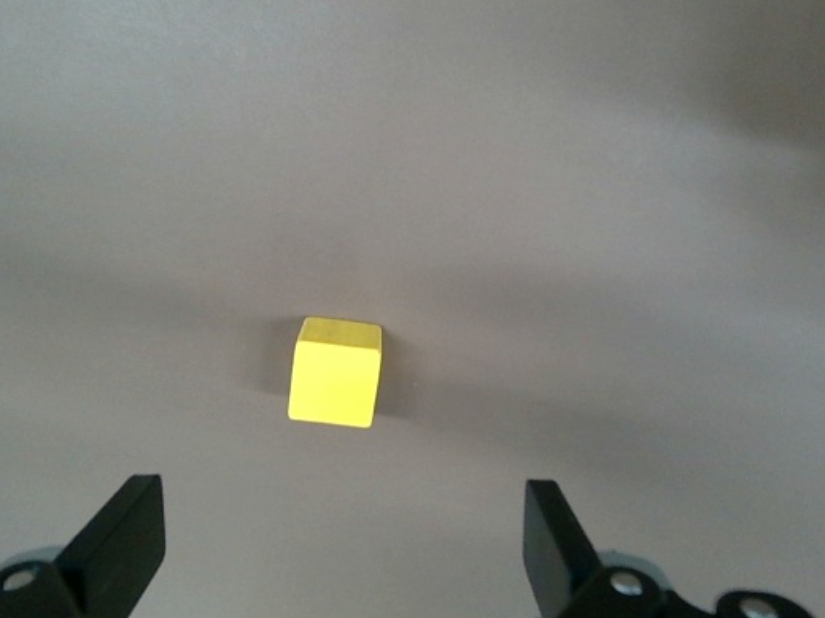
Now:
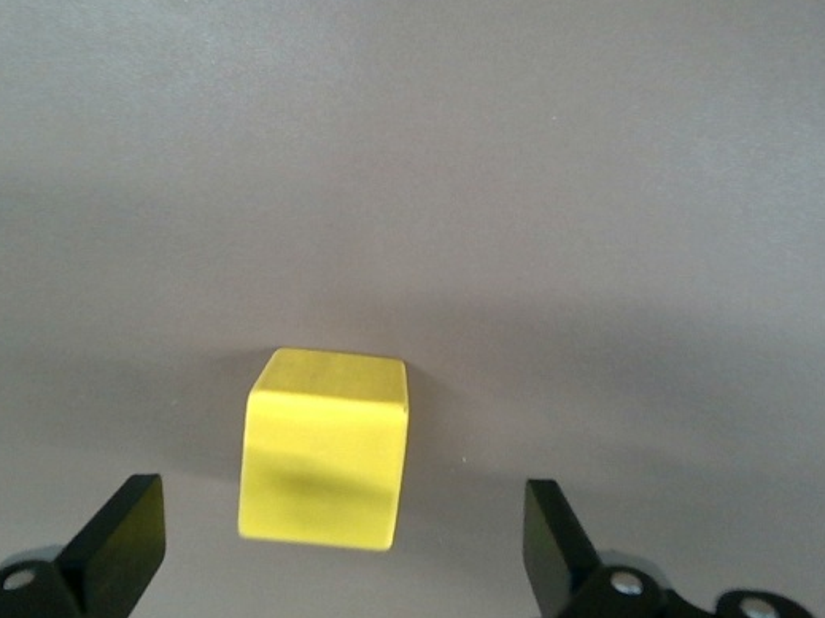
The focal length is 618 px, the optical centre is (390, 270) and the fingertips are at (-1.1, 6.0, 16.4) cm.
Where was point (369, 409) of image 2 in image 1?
[361, 352]
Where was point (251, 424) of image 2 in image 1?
[298, 359]
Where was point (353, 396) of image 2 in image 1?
[353, 345]
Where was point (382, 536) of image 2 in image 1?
[365, 421]
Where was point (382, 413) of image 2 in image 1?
[368, 355]
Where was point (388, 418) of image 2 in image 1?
[371, 357]
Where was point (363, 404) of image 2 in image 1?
[358, 349]
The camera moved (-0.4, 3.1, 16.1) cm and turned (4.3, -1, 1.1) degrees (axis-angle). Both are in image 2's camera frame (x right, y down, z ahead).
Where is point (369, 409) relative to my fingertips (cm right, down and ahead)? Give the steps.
In image 1: (361, 352)
Lens distortion: small
With the camera's turn undone = (361, 352) rotated by (-4.3, 1, -1.1) degrees = (374, 400)
Shift in y = 400 − 409 = -9 px, too small to triangulate
Depth by eye ≈ 18.5 cm
Right of the camera = (x − centre x) × depth / focal length = (369 − 390) × 18.5 / 618 = -0.6 cm
Down from the camera = (y − centre y) × depth / focal length = (409 − 270) × 18.5 / 618 = 4.2 cm
From the fingertips = (right, down, depth) − fingertips = (-0.6, 4.2, 18.5) − (-1.1, 6.0, 16.4) = (0.5, -1.8, 2.1) cm
Would the fingertips close on that exact spot? no
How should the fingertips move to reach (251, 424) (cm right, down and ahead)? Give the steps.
In image 1: (298, 359)
Lens distortion: small
With the camera's turn undone = (298, 359) rotated by (-4.3, 1, -1.1) degrees = (310, 408)
Shift in x = 310 − 251 = 59 px
Pixels from centre = 310 − 390 = -80 px
Depth = (focal length × move right − pixels from centre × move ahead) / shift = (618 × (-0.4) − (-80) × 16.1) / 59 = (-247.2 − (-1288)) / 59 = 1040.8 / 59 = 17.6 cm
Right of the camera = (x − centre x) × depth / focal length = (251 − 390) × 17.6 / 618 = -4.0 cm
Down from the camera = (y − centre y) × depth / focal length = (424 − 270) × 17.6 / 618 = 4.4 cm
From the fingertips = (right, down, depth) − fingertips = (-4.0, 4.4, 17.6) − (-1.1, 6.0, 16.4) = (-2.9, -1.6, 1.2) cm
Would the fingertips close on that exact spot? maybe
